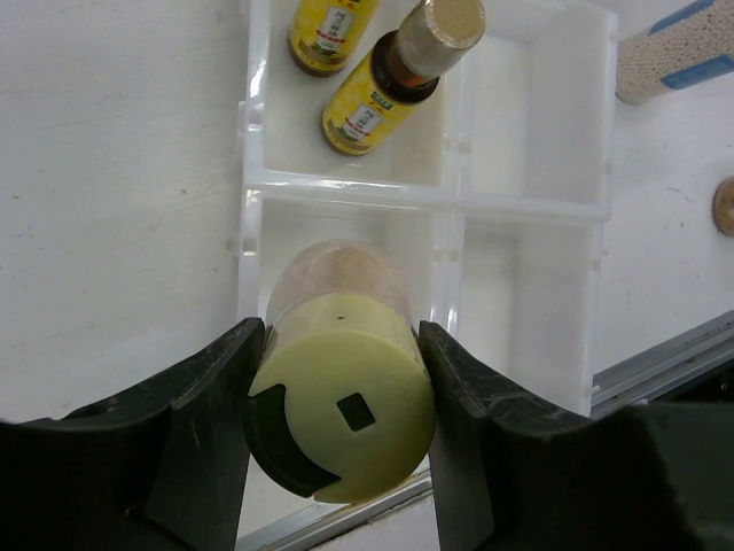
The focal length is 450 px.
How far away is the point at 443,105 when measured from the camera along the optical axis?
10.30 inches

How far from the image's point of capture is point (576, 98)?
321 mm

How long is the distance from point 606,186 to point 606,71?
78 mm

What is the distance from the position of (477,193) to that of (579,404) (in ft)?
0.551

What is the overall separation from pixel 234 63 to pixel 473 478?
11.98 inches

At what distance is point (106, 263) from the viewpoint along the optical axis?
28.4 cm

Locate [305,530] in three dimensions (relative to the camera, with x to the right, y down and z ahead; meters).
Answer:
(-0.040, 0.190, 0.338)

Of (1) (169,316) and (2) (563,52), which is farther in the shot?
(2) (563,52)

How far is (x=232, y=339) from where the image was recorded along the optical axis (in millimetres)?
124

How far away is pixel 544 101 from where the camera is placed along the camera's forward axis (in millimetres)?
354

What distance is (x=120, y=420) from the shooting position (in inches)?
2.64

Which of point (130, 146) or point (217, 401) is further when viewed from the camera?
point (130, 146)

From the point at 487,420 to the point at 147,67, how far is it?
1.010 ft

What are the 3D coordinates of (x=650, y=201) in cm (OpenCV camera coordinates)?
(27.9, -7.4, 42.4)

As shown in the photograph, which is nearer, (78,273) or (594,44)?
(78,273)

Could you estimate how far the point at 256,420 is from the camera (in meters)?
0.106

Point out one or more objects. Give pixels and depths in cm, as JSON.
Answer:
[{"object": "yellow cap", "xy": [342, 417], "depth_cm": 10.7}]

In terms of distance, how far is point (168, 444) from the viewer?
0.074 metres
